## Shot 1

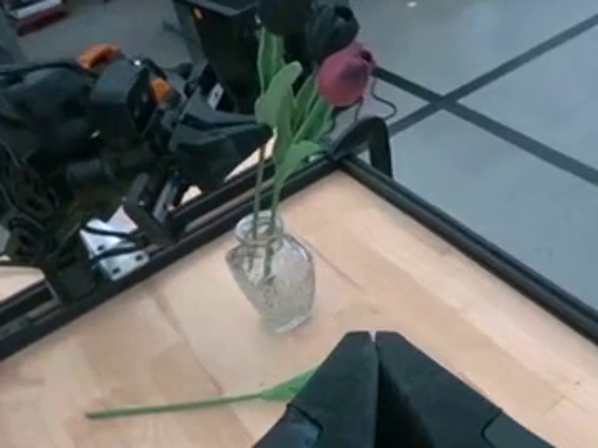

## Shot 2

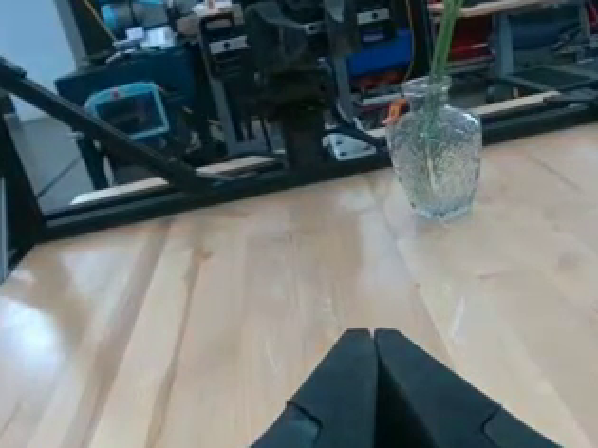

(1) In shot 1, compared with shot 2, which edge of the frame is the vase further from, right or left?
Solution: right
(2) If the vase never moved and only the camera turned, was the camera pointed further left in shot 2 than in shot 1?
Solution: yes
